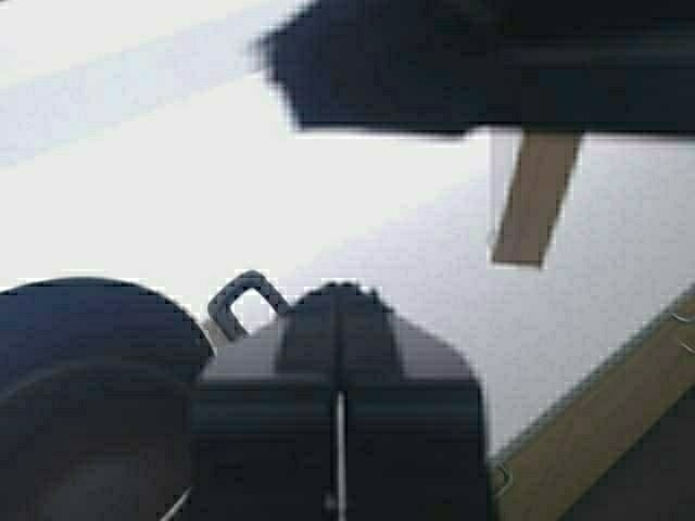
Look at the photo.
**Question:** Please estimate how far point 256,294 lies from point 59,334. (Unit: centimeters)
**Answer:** 16.5 centimeters.

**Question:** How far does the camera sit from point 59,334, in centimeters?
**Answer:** 50.9 centimeters.

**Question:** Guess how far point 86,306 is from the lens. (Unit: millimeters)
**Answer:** 508 millimeters.

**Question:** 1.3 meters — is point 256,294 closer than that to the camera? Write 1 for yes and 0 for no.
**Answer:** 1

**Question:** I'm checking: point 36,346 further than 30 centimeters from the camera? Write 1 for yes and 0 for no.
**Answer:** 1

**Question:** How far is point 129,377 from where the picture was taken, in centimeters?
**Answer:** 53.4 centimeters.

